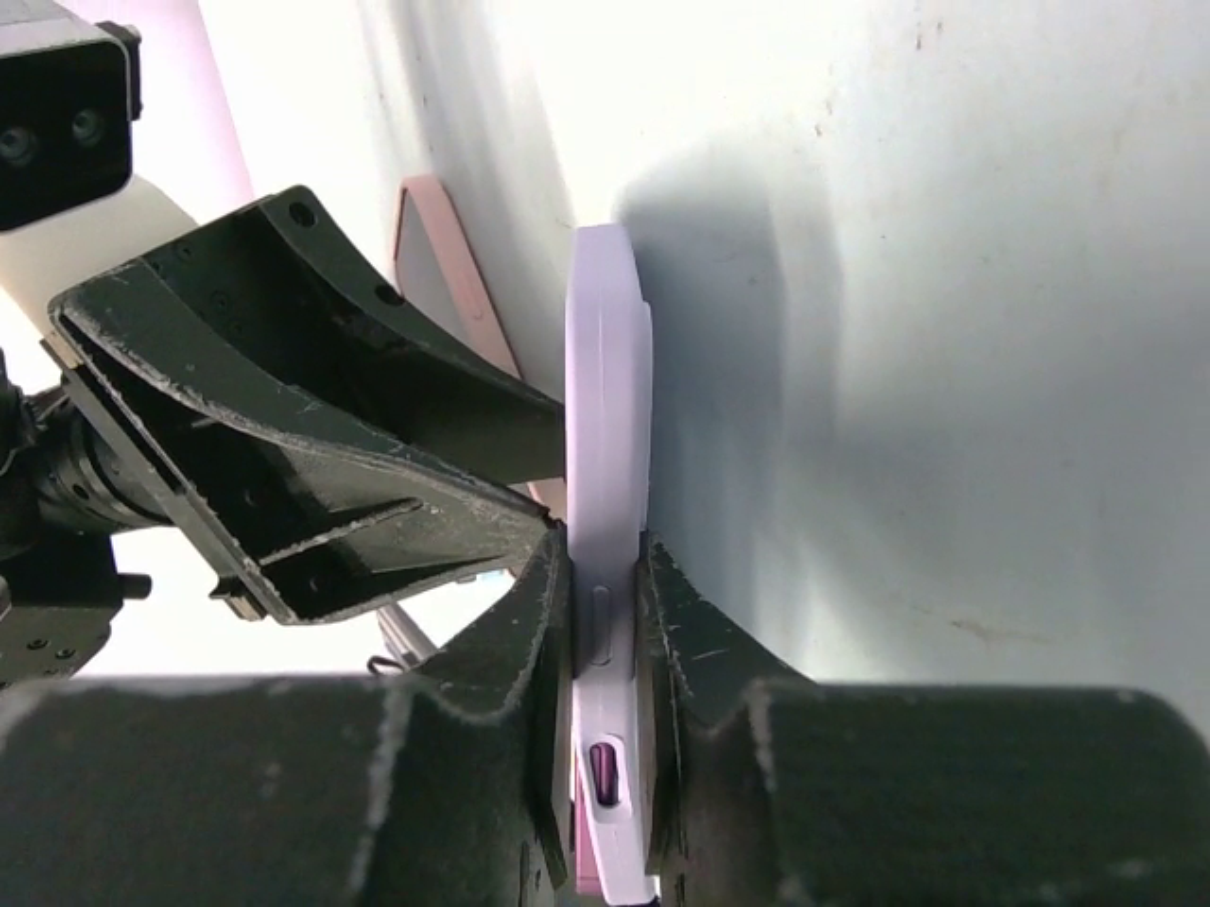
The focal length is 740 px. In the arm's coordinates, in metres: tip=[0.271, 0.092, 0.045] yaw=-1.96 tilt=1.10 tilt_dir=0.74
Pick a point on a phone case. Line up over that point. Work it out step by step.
Phone case: at (609, 378)
Where the gripper would land: (727, 502)
Offset right in the picture: about 0.006 m (as if seen from straight overhead; perspective puts the point's pixel left of the landing spot)
Offset up in the picture: about 0.038 m
Picture right, in the arm's axes = (cos(yaw), sin(yaw)) = (cos(-1.96), sin(-1.96)) = (-0.379, -0.925)
Picture up, in the arm's axes = (-sin(yaw), cos(yaw)) = (0.925, -0.379)
Move = offset right * picture right + offset up * picture up = 0.006 * (-0.379, -0.925) + 0.038 * (0.925, -0.379) = (0.033, -0.020) m
Goal = tip + move = (0.271, 0.092) + (0.033, -0.020) = (0.304, 0.072) m
Distance to move = sqrt(0.033^2 + (-0.020)^2) = 0.039 m
Lined up to begin with (within 0.02 m)? 0.039 >= 0.02, so no
